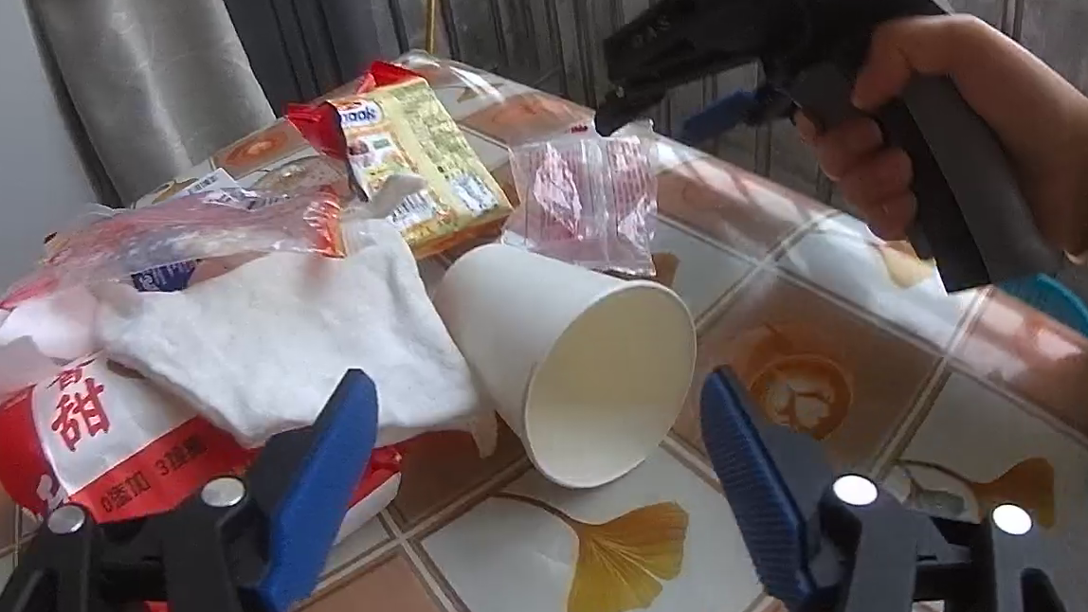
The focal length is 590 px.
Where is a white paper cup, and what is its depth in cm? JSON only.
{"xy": [583, 358], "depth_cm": 16.6}
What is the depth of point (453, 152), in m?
0.32
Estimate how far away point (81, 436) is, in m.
0.13
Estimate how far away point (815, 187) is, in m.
1.02
